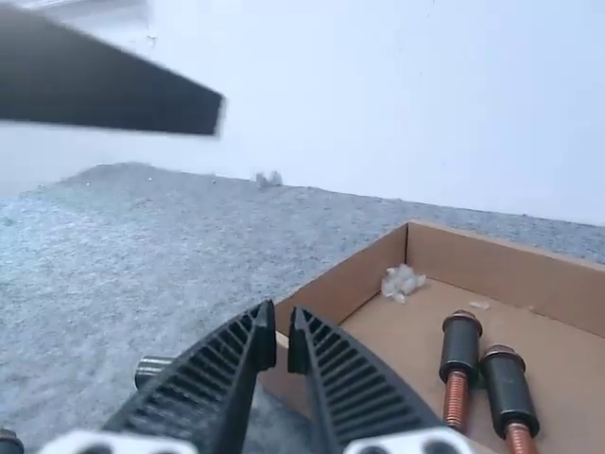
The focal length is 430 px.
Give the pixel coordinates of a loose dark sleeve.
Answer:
(155, 370)

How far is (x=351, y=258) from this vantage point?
0.256 meters

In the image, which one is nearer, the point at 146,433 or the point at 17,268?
the point at 146,433

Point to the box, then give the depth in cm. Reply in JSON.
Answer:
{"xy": [350, 280], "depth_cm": 25.8}

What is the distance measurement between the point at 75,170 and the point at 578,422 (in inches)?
28.75

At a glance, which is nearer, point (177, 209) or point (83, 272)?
point (83, 272)

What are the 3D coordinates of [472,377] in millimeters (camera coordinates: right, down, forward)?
(82, 73, 202)

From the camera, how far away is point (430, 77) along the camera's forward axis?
378mm

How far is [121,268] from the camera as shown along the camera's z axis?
0.343 metres

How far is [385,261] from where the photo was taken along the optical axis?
0.287 m

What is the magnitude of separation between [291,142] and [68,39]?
0.393 meters

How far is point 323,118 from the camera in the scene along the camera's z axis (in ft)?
1.464

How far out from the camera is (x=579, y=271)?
0.773 ft

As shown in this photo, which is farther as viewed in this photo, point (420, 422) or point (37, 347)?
point (37, 347)

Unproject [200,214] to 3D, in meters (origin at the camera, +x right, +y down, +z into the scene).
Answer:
(-0.097, -0.008, 0.435)

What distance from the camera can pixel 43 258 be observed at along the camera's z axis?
0.371m

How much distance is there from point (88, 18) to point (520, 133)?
53.1 centimetres

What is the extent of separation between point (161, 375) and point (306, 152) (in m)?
0.400

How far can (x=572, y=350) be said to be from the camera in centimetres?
22.4
